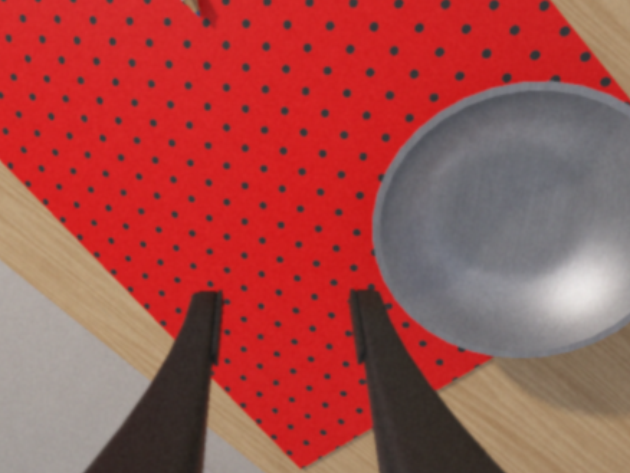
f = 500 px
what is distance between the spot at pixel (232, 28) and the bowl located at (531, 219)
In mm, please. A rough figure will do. 153 millimetres
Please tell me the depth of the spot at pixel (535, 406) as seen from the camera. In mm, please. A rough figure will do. 257 millimetres
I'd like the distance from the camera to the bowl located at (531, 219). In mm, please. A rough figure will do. 219 millimetres
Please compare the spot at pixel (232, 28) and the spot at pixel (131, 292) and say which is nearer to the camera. the spot at pixel (232, 28)
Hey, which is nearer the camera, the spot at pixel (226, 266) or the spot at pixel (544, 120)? the spot at pixel (544, 120)
